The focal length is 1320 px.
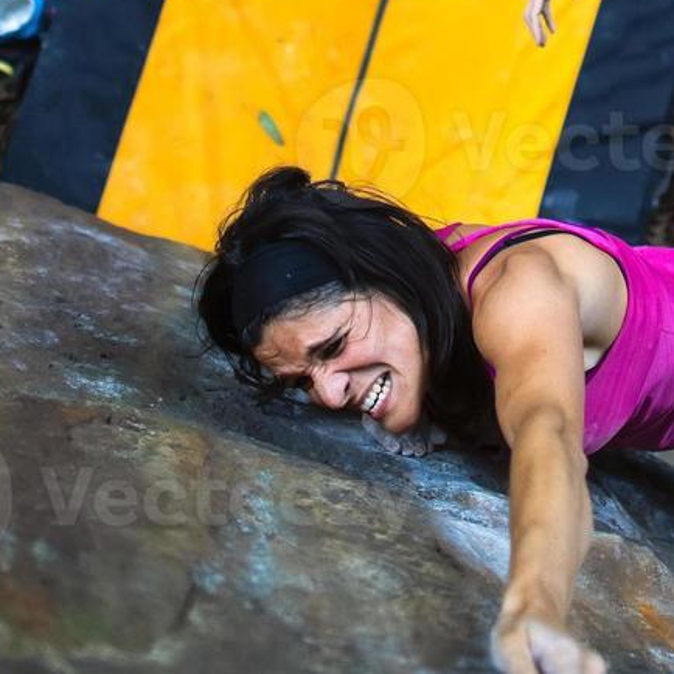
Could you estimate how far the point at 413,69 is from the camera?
377 cm

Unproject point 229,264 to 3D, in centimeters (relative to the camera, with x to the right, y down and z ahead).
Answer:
(-17, -12, 214)

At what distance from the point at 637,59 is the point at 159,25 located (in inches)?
55.1

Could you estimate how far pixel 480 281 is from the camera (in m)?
2.13

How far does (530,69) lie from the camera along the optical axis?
12.2 ft

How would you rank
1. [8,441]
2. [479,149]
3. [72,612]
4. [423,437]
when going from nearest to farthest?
[72,612]
[8,441]
[423,437]
[479,149]

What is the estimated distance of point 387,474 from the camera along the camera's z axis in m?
2.40

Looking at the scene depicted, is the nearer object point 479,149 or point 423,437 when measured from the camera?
point 423,437

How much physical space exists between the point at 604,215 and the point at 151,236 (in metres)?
1.26

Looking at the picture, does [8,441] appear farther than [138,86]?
No

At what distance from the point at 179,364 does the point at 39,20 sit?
189cm

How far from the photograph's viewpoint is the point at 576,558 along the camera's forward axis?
65.9 inches

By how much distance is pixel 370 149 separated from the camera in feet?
12.3

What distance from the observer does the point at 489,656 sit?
71.3 inches

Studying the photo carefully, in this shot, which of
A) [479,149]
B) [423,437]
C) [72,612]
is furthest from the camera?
[479,149]

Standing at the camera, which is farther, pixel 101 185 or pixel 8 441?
pixel 101 185

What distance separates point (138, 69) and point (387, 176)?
79 cm

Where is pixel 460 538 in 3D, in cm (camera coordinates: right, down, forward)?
(20, 32, 218)

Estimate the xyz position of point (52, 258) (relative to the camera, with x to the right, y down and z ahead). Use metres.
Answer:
(-0.58, -0.17, 2.78)

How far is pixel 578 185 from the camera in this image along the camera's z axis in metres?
3.64

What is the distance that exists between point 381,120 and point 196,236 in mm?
617

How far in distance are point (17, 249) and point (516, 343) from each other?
4.00 ft

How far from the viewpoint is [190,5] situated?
3.86 m
